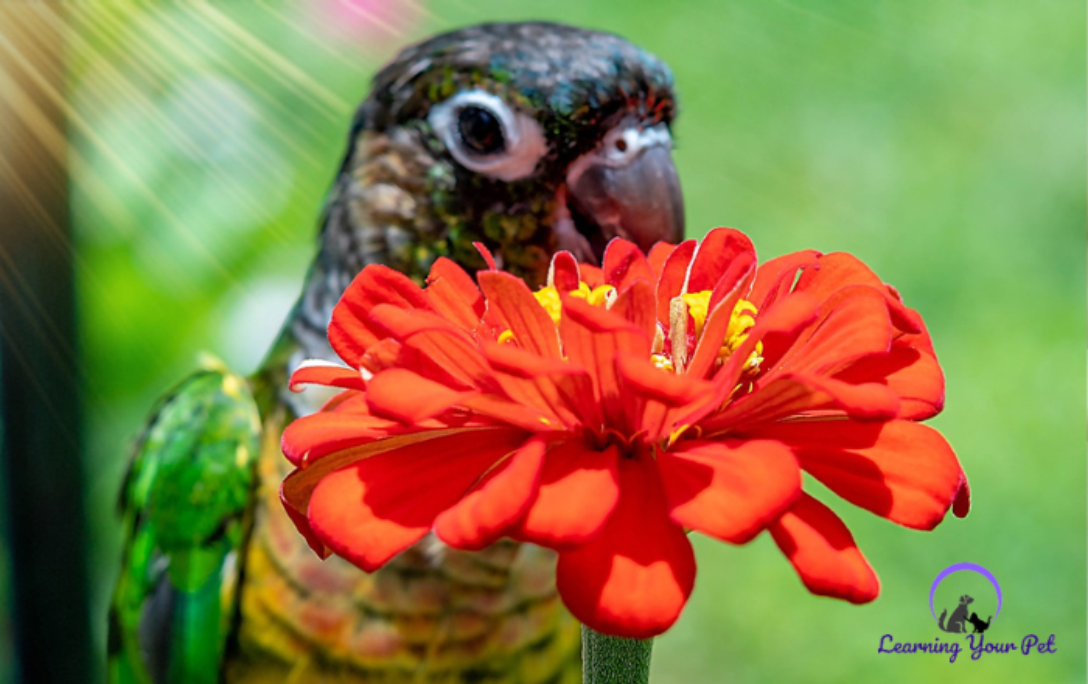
The camera depth at the red zinnia flower at <624, 420> is 13.9 centimetres.
The camera depth at the spot at <502, 289> is 13.9 centimetres.
The camera depth at the spot at <625, 558> is 13.1 centimetres.
